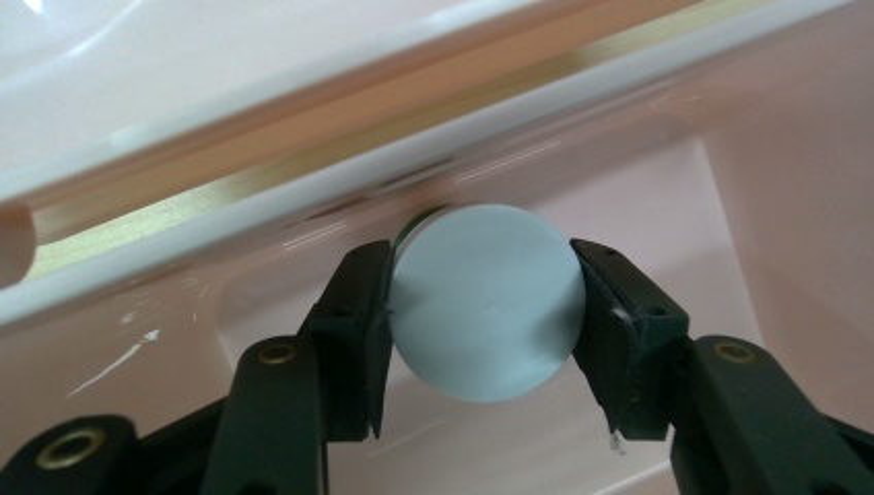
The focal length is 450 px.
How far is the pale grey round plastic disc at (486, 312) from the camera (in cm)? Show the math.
Real size ~ 4.0 cm
Endpoints: (486, 205), (486, 401)
Size in pixels = 401 - 205 = 196 px
Depth = focal length * real size / size in pixels = 450 * 4.0 / 196 = 9.2 cm
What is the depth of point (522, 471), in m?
0.18
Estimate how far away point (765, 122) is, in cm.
15.2
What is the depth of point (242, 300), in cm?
16.6
